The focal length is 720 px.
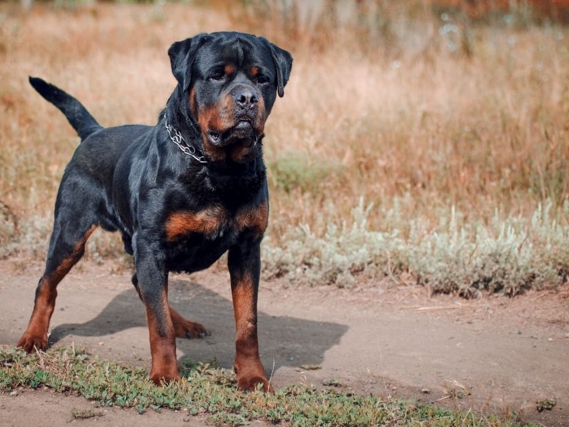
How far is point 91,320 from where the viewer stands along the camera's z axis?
5.14 m

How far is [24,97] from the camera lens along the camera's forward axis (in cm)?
1002

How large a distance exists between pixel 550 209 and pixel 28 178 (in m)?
5.25

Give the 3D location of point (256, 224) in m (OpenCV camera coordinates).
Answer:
(-0.15, 0.06, 3.84)

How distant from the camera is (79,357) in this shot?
4.22 m

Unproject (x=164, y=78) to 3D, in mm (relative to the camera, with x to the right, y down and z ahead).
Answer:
(-1774, -1995, 10722)

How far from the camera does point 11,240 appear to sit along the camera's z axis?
21.5ft

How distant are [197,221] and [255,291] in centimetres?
53

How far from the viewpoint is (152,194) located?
3769mm

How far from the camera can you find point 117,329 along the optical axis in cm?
495

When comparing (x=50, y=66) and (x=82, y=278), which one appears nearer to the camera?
(x=82, y=278)

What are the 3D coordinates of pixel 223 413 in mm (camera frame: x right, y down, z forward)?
(-288, 946, 3431)

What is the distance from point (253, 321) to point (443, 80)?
6.26 m

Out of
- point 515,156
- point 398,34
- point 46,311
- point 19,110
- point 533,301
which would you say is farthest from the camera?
point 398,34

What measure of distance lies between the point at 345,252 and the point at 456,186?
166 centimetres

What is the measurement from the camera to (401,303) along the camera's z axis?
5.56 meters

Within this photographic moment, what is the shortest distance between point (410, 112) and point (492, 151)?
1.33 meters

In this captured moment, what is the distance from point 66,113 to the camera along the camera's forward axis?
5.13 meters

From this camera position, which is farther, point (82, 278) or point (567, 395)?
point (82, 278)

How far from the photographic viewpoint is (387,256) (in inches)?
232

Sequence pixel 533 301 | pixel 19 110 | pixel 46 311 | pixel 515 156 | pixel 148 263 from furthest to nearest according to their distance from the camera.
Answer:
pixel 19 110 → pixel 515 156 → pixel 533 301 → pixel 46 311 → pixel 148 263

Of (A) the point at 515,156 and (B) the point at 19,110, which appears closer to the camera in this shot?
(A) the point at 515,156

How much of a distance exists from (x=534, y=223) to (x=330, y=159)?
234 centimetres
